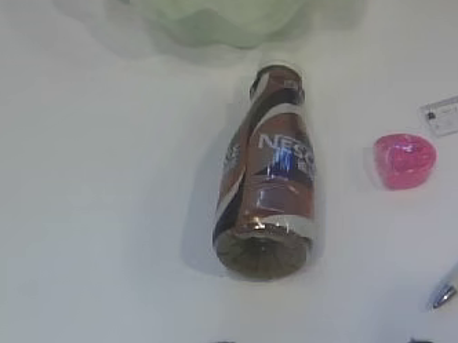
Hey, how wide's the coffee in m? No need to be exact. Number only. 0.06
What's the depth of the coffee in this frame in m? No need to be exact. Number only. 0.39
